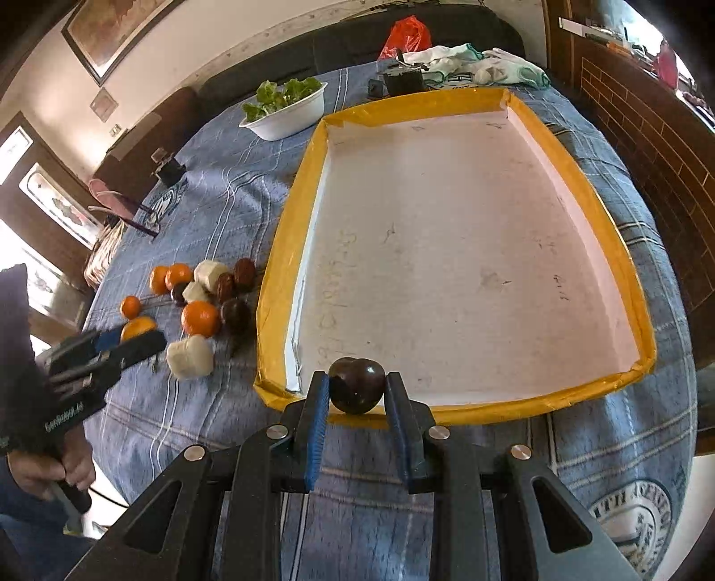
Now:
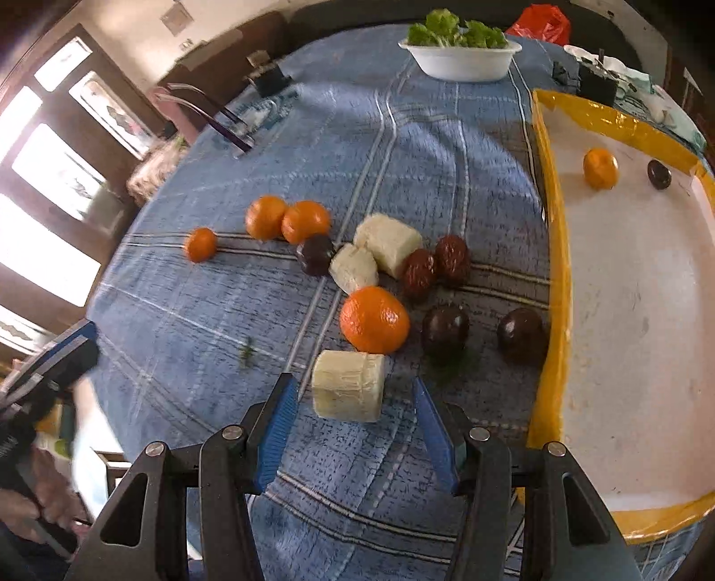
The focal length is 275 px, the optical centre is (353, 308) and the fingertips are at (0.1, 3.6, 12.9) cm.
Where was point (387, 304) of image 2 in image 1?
[199, 307]
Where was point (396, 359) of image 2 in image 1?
[217, 340]
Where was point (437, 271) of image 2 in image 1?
[232, 283]
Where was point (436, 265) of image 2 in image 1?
[231, 280]
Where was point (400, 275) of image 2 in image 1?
[216, 292]
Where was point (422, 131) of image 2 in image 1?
[245, 193]
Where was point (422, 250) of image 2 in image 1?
[225, 273]
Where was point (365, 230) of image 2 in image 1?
[196, 271]
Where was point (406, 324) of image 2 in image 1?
[214, 317]
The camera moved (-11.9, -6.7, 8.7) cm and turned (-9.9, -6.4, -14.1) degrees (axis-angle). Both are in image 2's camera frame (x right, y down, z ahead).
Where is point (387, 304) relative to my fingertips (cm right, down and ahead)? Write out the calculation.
Match in image 1: (199, 307)
Lens distortion: too large to triangulate
Estimated depth ≈ 13.5 cm
Right of the camera = (x - centre x) * depth / focal length = (387 - 353) * 13.5 / 275 = 1.7 cm
Down from the camera = (y - centre y) * depth / focal length = (304 - 308) * 13.5 / 275 = -0.2 cm
From the fingertips = (right, down, depth) - fingertips = (1.7, -0.2, 13.5) - (0.1, 3.6, 12.9) = (1.6, -3.8, 0.6) cm
Between the fingers? no
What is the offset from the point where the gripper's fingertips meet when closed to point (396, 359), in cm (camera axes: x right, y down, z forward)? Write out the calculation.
Match in image 1: (217, 340)
Lens distortion: too large to triangulate
Estimated depth ≈ 15.1 cm
Right of the camera = (x - centre x) * depth / focal length = (396 - 353) * 15.1 / 275 = 2.4 cm
Down from the camera = (y - centre y) * depth / focal length = (359 - 308) * 15.1 / 275 = 2.8 cm
From the fingertips = (right, down, depth) - fingertips = (2.4, 2.8, 15.1) - (0.1, 3.6, 12.9) = (2.3, -0.8, 2.2) cm
Between the fingers? no
